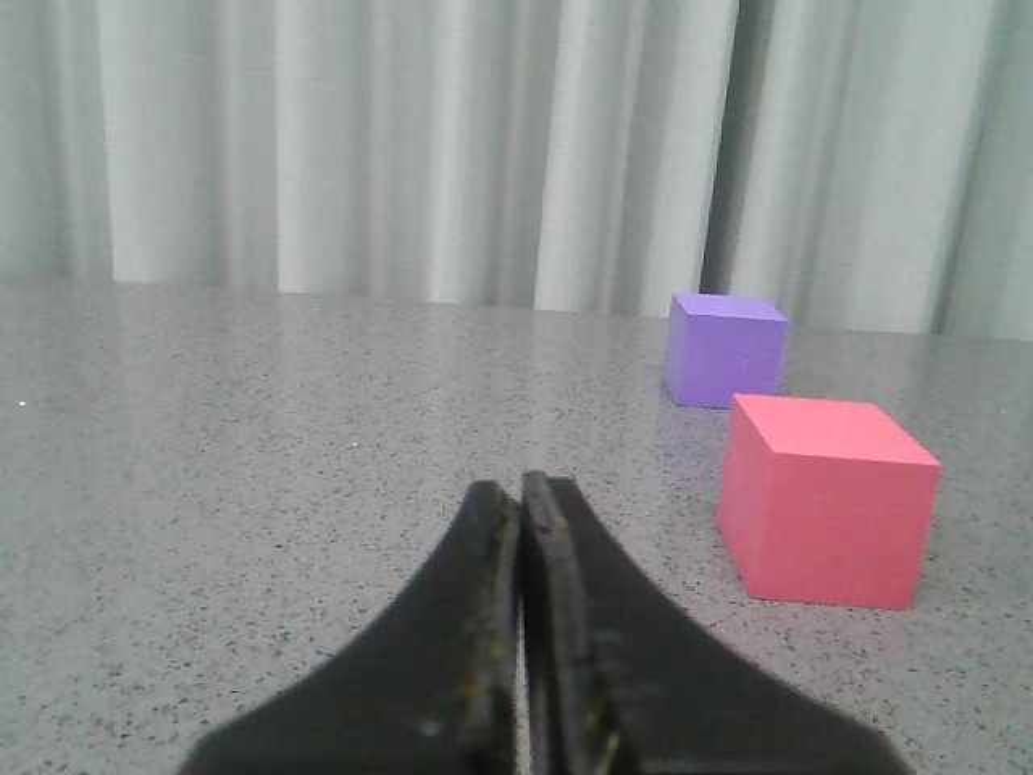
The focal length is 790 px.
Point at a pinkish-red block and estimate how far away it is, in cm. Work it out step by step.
Location: (825, 498)
Edges: (720, 492), (932, 511)
Size in pixels = √((932 − 720)² + (511 − 492)²) = 213 px
Physical size ≈ 8.3 cm
Distance = focal length × physical size / size in pixels = 790 × 8.3 / 213 = 30.8 cm
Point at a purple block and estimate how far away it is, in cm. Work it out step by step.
Location: (723, 347)
Edges: (665, 347), (785, 356)
Size in pixels = √((785 − 665)² + (356 − 347)²) = 120 px
Physical size ≈ 7.6 cm
Distance = focal length × physical size / size in pixels = 790 × 7.6 / 120 = 50.0 cm
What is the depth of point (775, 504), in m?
0.287
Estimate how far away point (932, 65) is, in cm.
66.4
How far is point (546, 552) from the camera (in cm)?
9.6
